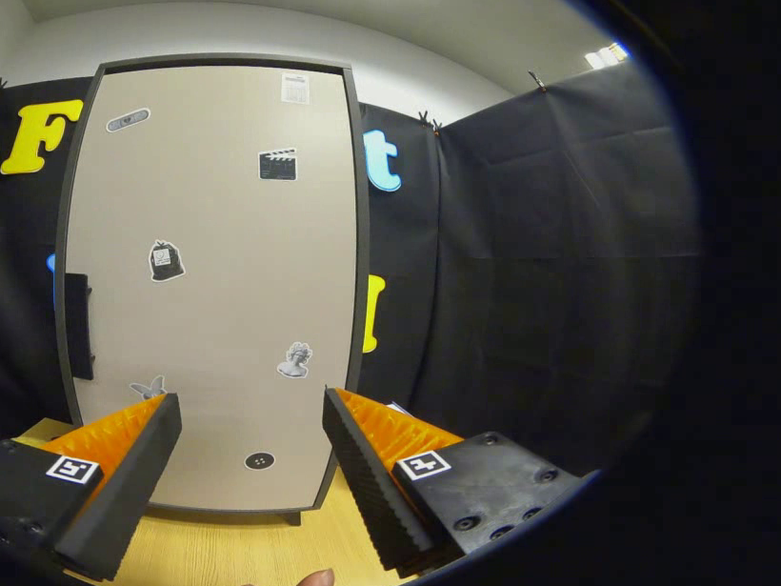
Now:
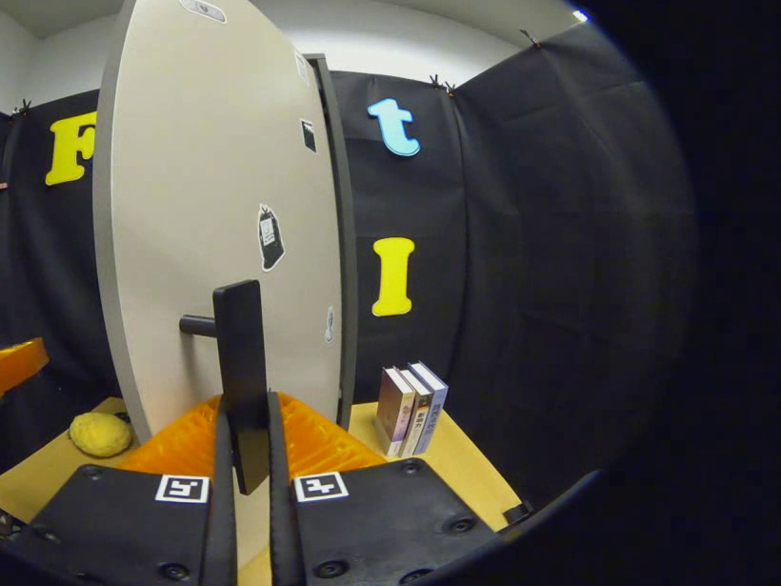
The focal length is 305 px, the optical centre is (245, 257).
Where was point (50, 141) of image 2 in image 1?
[15, 126]
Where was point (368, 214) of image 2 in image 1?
hidden
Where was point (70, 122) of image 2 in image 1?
[40, 108]
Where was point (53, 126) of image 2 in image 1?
[22, 110]
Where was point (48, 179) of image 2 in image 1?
[3, 167]
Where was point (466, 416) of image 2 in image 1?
hidden
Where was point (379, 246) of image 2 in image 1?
hidden
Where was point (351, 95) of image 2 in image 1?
hidden
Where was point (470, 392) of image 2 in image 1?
hidden
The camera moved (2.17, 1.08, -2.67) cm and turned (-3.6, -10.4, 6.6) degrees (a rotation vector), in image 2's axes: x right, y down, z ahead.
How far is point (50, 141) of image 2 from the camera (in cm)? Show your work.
Same point in image 1: (15, 126)
Lens distortion: too large to triangulate
Depth by eye ≈ 86.4 cm
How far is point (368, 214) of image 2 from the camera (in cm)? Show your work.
Same point in image 1: hidden, so can't triangulate
Depth by eye ≈ 94.0 cm
